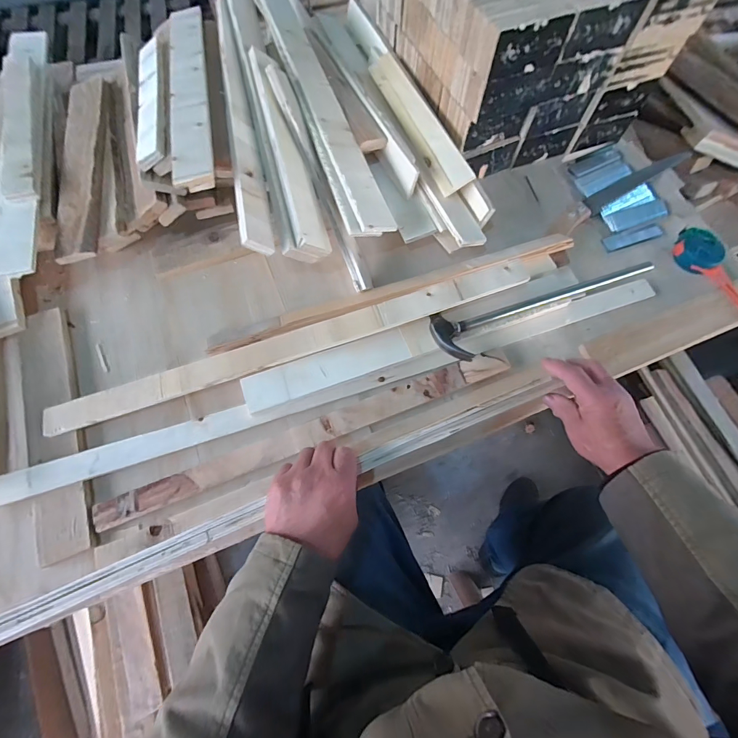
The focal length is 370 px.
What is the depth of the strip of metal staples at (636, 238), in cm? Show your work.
Edges: (603, 245), (662, 229)
True size ≈ 10.5 cm
Size in the image = sqrt((662 - 603)^2 + (245 - 229)^2) = 61 px
Depth = focal length * true size / size in the image = 370 * 10.5 / 61 = 63.7 cm
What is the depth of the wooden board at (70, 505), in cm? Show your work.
Edges: (41, 311), (67, 558)
True size ≈ 32.8 cm
Size in the image = sqrt((67 - 41)^2 + (558 - 311)^2) = 248 px
Depth = focal length * true size / size in the image = 370 * 32.8 / 248 = 48.9 cm
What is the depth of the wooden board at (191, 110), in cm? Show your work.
Edges: (181, 11), (194, 192)
True size ≈ 27.7 cm
Size in the image = sqrt((194 - 181)^2 + (192 - 11)^2) = 181 px
Depth = focal length * true size / size in the image = 370 * 27.7 / 181 = 56.6 cm
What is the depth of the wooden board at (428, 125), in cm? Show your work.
Edges: (375, 58), (461, 189)
True size ≈ 26.8 cm
Size in the image = sqrt((461 - 375)^2 + (189 - 58)^2) = 157 px
Depth = focal length * true size / size in the image = 370 * 26.8 / 157 = 63.2 cm
